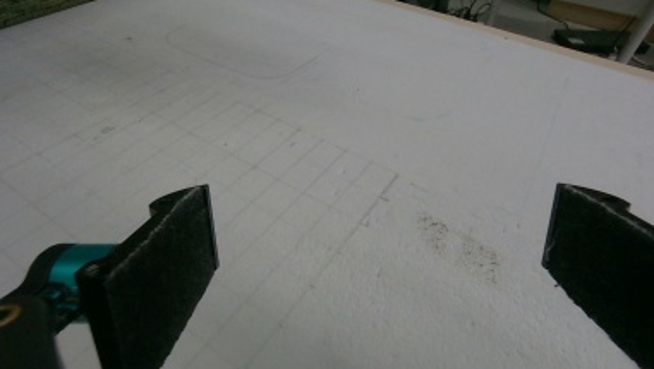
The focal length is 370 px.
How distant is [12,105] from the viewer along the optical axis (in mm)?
276

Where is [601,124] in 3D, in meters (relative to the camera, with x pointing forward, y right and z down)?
(0.283, 0.215, -0.047)

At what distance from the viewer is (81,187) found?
22.0 centimetres

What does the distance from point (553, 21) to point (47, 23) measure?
2467 mm

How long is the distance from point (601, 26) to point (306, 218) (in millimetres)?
2399

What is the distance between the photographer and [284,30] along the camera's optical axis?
1.254 feet

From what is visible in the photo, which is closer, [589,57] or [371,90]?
[371,90]

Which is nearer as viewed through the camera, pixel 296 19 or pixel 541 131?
pixel 541 131

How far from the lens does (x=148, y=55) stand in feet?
1.096

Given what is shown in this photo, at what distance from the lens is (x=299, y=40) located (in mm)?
367

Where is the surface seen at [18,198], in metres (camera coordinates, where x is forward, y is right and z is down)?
(0.214, -0.173, 0.008)

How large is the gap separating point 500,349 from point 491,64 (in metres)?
0.274

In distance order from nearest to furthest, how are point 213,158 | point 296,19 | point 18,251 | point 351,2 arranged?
point 18,251, point 213,158, point 296,19, point 351,2

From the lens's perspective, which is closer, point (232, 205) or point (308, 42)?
point (232, 205)

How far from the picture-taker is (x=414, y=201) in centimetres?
22.0

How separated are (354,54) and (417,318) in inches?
10.17

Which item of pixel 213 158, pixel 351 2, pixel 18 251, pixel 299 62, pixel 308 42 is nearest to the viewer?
pixel 18 251

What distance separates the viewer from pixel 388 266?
0.188 meters

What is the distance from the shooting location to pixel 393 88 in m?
0.310

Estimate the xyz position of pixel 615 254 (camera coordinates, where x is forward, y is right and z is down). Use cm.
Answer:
(7.3, 5.8, 1.4)

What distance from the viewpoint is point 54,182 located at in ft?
0.731

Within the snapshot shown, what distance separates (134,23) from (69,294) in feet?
1.290

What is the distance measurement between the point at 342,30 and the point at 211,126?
7.74 inches
